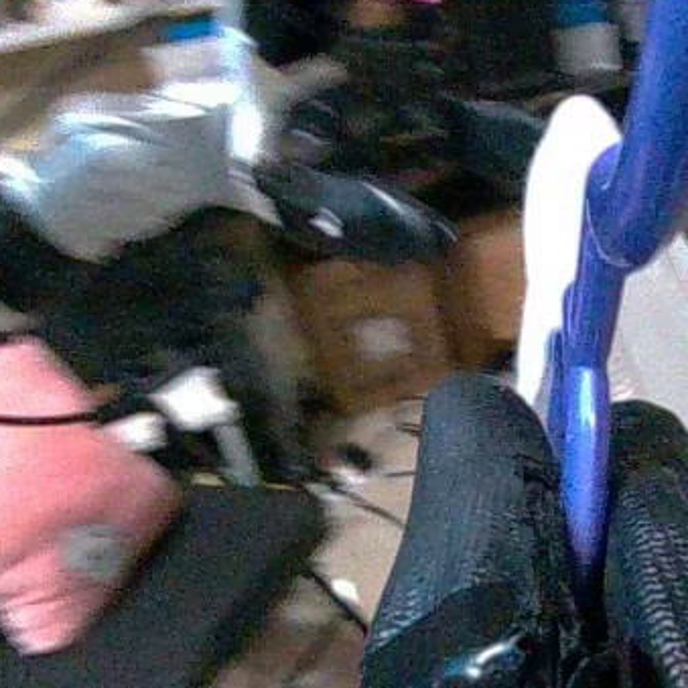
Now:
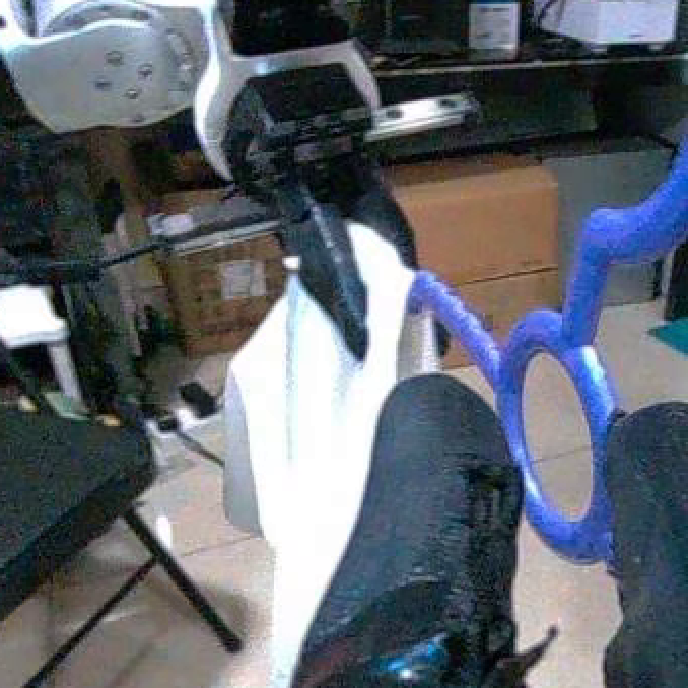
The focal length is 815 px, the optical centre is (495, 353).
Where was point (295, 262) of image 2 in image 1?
moved
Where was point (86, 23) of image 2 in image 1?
moved
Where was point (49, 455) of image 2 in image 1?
[235, 525]
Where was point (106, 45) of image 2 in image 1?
moved
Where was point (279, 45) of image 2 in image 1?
moved
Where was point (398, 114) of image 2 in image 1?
moved
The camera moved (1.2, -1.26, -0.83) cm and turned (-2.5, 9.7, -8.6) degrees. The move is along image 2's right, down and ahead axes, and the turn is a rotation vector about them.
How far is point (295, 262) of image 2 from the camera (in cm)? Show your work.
In image 1: it moved, so can't triangulate
Depth ≈ 27.0 cm
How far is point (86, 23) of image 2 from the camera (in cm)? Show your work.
In image 1: it moved, so can't triangulate
Depth ≈ 28.9 cm
